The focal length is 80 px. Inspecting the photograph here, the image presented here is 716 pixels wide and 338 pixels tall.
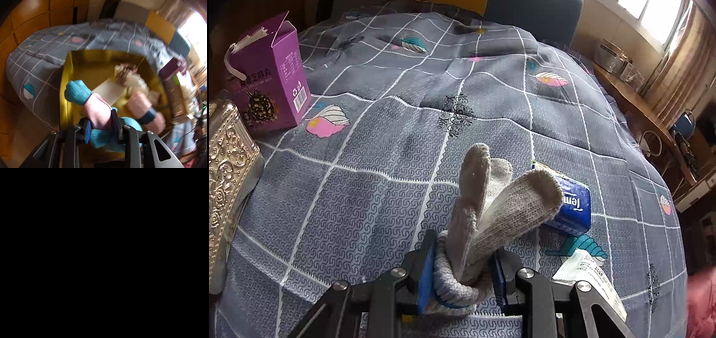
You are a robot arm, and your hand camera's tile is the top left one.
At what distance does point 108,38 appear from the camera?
353 millimetres

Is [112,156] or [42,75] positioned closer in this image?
[112,156]

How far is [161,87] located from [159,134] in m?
0.141

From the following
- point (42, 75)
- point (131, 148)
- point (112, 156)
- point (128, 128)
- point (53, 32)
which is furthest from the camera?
point (53, 32)

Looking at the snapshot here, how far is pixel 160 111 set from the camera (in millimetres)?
198

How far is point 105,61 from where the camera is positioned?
268 mm

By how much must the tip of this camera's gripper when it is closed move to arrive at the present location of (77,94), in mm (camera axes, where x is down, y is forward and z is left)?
(-29, -28, 32)

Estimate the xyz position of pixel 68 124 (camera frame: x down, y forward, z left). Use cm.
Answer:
(7.6, 15.6, 7.5)

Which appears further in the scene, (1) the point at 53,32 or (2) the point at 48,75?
(1) the point at 53,32

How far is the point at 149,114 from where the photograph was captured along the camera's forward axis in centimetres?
16.0

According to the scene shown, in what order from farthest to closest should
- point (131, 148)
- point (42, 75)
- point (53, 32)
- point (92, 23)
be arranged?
point (92, 23) → point (53, 32) → point (42, 75) → point (131, 148)

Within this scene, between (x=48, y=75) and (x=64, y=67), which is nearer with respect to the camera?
(x=64, y=67)

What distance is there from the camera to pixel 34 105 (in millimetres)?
167

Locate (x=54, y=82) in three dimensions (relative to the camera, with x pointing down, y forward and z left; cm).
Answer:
(-2.2, 20.3, 13.9)

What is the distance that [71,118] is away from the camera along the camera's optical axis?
0.173 meters

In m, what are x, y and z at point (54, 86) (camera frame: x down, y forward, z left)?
(-0.010, 0.198, 0.133)

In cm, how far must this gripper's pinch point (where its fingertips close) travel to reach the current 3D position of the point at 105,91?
7.5

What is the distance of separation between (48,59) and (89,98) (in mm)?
269

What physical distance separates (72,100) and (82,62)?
0.183 m

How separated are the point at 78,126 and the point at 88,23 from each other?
0.653 m

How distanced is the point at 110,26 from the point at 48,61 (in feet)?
1.540

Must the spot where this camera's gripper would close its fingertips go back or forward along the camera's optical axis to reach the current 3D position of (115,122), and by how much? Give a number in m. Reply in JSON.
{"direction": "back", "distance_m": 0.044}

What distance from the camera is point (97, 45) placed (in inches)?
12.46

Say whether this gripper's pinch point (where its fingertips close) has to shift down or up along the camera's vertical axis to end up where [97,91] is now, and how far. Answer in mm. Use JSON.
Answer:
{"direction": "up", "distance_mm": 33}

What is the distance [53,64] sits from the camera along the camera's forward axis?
0.236m

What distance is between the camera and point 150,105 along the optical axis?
0.171 m

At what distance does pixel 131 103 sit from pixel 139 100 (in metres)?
0.022
